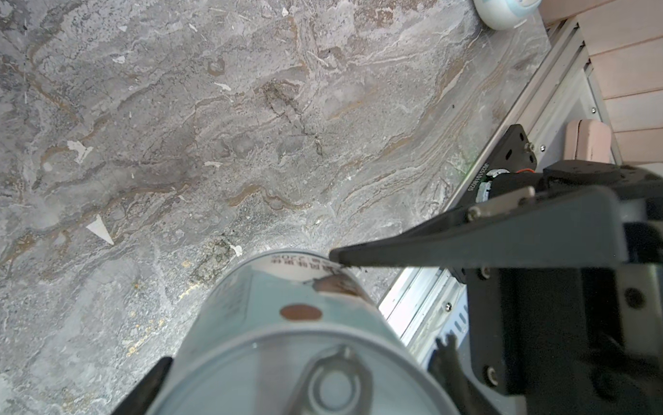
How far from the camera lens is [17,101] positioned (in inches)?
6.56

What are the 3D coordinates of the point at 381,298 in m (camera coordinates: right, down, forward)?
(0.048, 0.084, 0.337)

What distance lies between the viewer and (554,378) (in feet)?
0.423

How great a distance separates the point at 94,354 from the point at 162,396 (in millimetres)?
194

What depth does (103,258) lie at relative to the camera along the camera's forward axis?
0.199 m

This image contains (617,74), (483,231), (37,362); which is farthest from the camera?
(617,74)

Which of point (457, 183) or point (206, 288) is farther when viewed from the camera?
point (457, 183)

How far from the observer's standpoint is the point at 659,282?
0.108 metres

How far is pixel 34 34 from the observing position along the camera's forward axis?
6.60 inches

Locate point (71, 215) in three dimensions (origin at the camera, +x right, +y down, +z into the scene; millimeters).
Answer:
(-162, 5, 187)

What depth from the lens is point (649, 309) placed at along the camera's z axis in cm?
10.9

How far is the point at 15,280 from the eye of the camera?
17.5 cm

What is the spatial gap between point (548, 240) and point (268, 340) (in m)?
0.082

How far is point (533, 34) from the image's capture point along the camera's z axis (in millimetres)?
450

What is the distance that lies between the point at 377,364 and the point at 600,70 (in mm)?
671

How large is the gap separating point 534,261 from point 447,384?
0.134 ft

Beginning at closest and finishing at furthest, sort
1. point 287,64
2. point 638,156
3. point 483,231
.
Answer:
point 483,231 < point 287,64 < point 638,156

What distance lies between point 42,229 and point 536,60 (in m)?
0.568

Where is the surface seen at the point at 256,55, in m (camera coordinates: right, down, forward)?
(-0.060, -0.112, 0.242)

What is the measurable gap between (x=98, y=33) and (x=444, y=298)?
39.2cm

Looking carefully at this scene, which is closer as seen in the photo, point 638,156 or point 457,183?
point 457,183

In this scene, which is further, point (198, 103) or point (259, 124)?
point (259, 124)

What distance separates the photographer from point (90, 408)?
203 mm
